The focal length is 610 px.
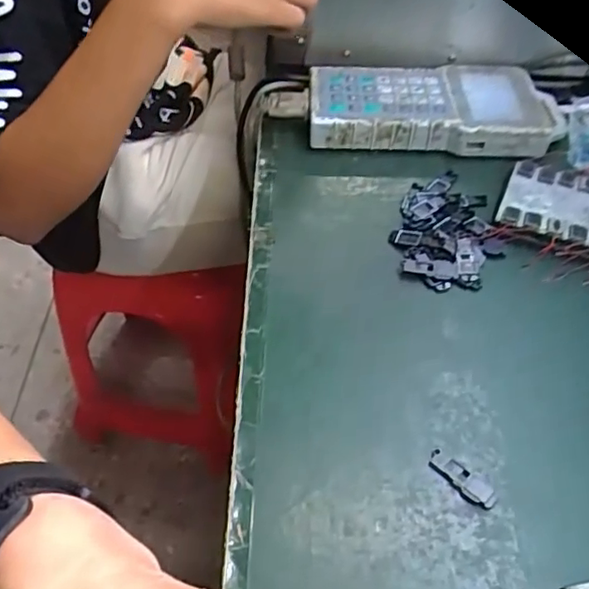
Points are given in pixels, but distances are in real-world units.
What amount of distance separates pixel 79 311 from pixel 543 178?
67.5cm

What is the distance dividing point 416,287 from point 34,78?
0.361 metres

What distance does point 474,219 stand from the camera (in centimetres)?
46.7

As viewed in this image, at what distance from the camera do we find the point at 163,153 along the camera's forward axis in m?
0.712

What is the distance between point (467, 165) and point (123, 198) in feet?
1.231

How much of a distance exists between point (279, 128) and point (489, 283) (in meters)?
0.236

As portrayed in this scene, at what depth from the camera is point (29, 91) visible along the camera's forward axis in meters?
0.517

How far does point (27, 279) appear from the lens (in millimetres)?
1367

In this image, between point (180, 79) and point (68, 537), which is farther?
point (180, 79)

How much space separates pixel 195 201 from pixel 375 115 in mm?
268

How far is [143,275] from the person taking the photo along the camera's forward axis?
2.651 feet

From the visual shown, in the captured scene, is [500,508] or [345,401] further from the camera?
[345,401]

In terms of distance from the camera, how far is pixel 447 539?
313 millimetres

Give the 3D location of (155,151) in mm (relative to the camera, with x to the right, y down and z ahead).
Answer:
(-159, -164, 701)

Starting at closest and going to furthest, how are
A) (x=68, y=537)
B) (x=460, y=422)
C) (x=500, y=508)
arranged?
1. (x=68, y=537)
2. (x=500, y=508)
3. (x=460, y=422)

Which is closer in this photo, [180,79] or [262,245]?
[262,245]

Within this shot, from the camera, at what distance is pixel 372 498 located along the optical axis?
324mm

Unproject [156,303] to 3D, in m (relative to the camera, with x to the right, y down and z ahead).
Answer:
(-0.192, 0.012, 0.854)

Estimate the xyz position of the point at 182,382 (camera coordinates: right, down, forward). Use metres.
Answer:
(-0.220, 0.175, 1.212)

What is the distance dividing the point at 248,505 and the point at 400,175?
1.000 feet

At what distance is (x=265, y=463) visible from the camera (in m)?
0.340

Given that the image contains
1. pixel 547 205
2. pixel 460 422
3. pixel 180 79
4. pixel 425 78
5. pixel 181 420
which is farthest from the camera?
pixel 181 420

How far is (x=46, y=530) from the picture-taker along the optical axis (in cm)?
19.4
